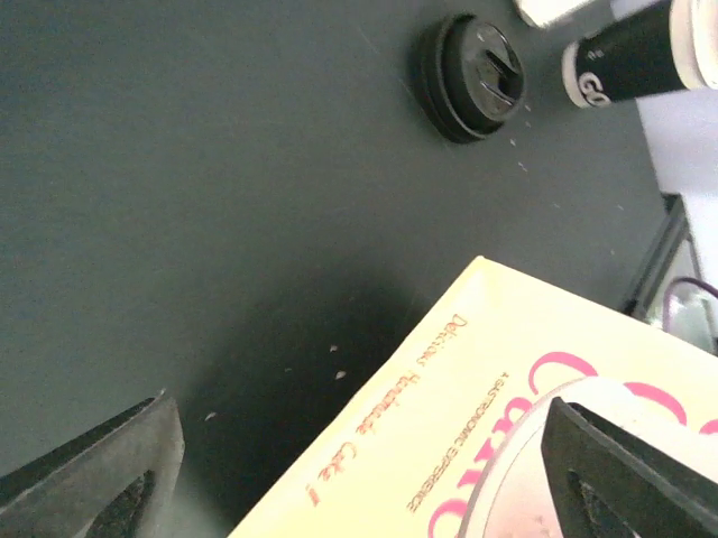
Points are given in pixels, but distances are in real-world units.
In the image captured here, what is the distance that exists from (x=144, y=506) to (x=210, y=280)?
142 millimetres

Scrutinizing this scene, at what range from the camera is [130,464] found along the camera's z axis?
0.266ft

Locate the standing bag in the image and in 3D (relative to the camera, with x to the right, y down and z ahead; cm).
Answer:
(505, 404), at (6.4, 5.9, 19.4)

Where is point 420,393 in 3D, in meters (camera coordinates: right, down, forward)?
(0.027, 0.056, 0.201)

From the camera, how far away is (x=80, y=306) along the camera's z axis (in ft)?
0.61

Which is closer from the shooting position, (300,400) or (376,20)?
(300,400)

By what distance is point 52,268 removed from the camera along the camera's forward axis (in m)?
0.18

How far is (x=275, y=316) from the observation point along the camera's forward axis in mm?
242

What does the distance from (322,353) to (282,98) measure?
0.481ft

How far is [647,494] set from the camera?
0.07 metres

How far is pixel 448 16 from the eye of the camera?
294 mm

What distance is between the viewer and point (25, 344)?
17.4 centimetres

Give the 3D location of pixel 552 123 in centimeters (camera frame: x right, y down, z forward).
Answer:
(18.0, -13.9, 40.9)

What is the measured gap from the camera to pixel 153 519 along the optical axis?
9.0 centimetres

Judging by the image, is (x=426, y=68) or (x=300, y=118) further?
(x=426, y=68)

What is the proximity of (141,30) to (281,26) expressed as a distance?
0.243ft

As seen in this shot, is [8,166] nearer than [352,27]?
Yes

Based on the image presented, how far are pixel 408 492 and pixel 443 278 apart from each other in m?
0.18
